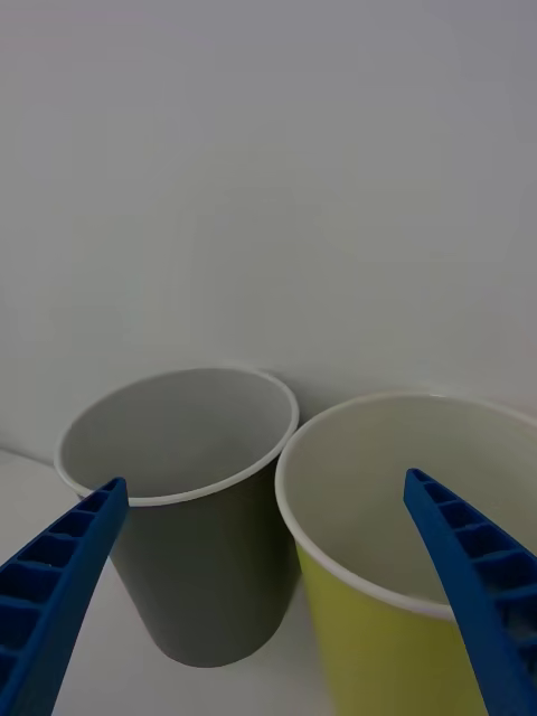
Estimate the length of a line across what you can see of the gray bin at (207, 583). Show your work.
Actual size: about 27.9 cm
Opposite edges: (145, 380), (281, 620)
Apparent size = sqrt((281 - 145)^2 + (620 - 380)^2) = 276 px
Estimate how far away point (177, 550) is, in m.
0.324
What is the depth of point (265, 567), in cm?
37.7
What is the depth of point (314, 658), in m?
0.413
